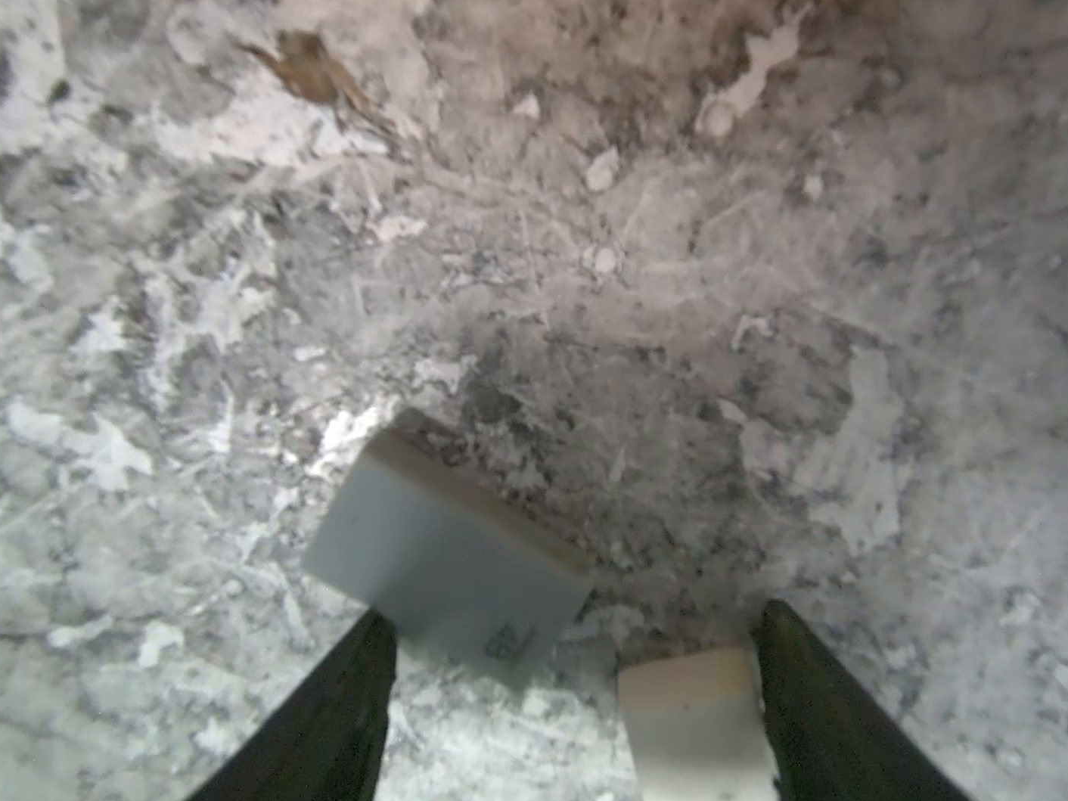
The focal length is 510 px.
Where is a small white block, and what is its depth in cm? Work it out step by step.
Position in the image: (693, 724)
Edge pixels: (632, 752), (765, 728)
Size in the image = √((765 - 632)² + (752 - 728)²) = 135 px
Actual size ≈ 2.4 cm
Distance = focal length · actual size / size in the image = 510 · 2.4 / 135 = 9.1 cm
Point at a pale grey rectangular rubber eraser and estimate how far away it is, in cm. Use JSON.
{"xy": [443, 560], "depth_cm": 8.5}
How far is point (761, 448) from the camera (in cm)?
9.0
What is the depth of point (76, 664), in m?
0.104
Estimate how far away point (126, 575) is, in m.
0.099
